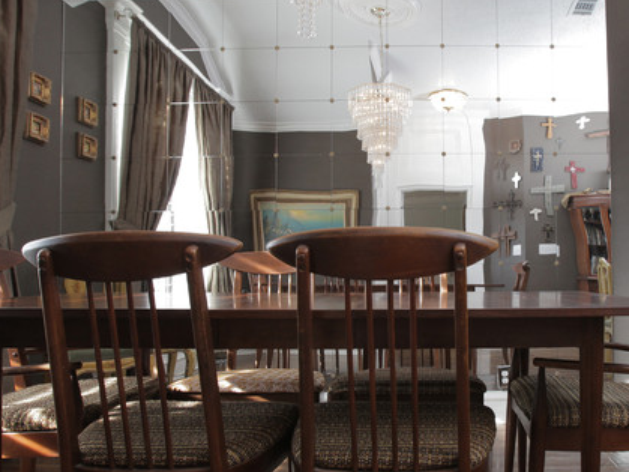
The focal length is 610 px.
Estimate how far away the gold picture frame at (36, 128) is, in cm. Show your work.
Opposite edges: (37, 113), (37, 143)
Physical size ≈ 19.1 cm
Size in the image = 143 − 113 = 30 px
Depth = focal length × physical size / size in the image = 610 × 19.1 / 30 = 388.4 cm
